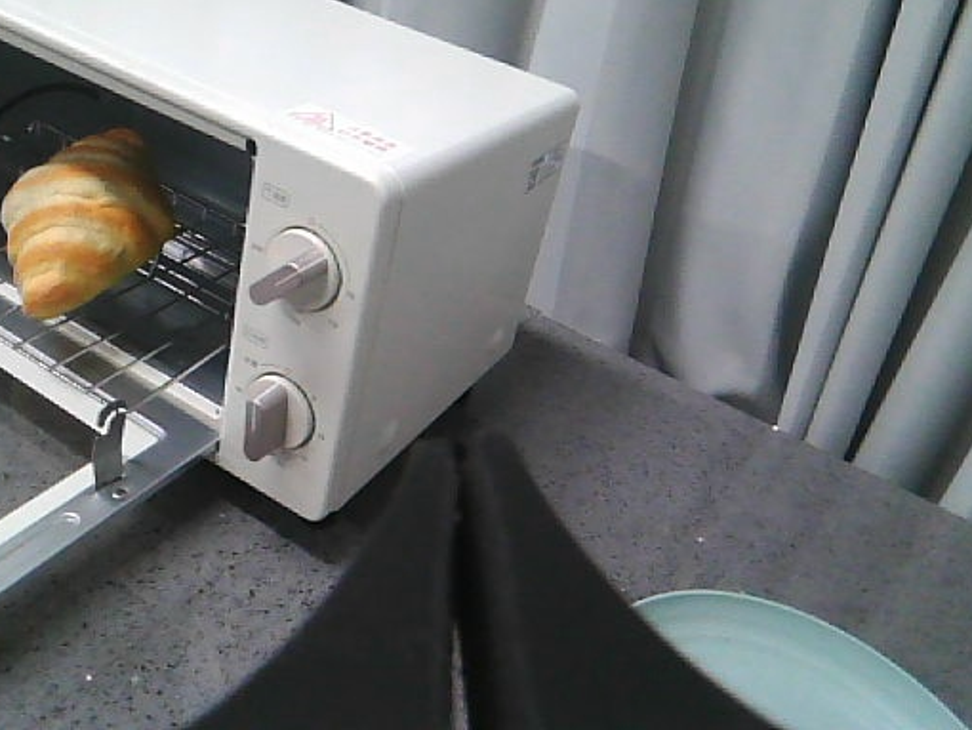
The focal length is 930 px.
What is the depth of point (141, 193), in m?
0.497
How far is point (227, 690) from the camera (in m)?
0.386
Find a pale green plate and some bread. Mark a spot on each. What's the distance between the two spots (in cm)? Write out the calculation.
Pale green plate: at (791, 664), depth ~ 44.8 cm
Bread: at (88, 214), depth ~ 46.8 cm
Gap in the image plane ~ 40.5 cm
Depth gap = 46.8 - 44.8 = 2.0 cm
Distance = sqrt(gap in the image plane**2 + depth gap**2) = sqrt(40.5**2 + 2.0**2) = 40.5 cm
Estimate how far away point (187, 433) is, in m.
0.459
